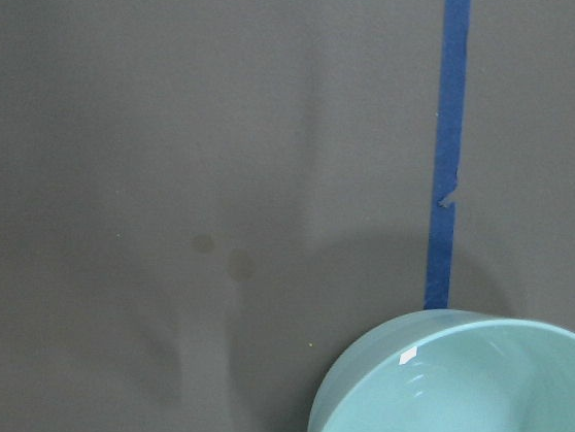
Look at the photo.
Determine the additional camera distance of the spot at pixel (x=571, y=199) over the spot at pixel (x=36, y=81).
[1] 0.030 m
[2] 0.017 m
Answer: [1] 0.030 m
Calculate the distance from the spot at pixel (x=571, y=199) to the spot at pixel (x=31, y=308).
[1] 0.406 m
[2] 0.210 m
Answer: [2] 0.210 m
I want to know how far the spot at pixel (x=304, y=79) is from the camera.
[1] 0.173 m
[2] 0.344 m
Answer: [1] 0.173 m
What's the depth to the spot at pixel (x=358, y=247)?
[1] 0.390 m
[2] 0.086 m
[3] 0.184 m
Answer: [3] 0.184 m
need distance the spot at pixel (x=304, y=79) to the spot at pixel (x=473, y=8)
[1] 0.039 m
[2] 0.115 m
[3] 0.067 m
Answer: [3] 0.067 m
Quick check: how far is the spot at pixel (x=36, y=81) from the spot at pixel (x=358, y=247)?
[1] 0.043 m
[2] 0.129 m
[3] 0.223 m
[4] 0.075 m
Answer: [2] 0.129 m
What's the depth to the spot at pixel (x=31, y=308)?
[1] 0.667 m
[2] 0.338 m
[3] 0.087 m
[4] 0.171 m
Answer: [4] 0.171 m
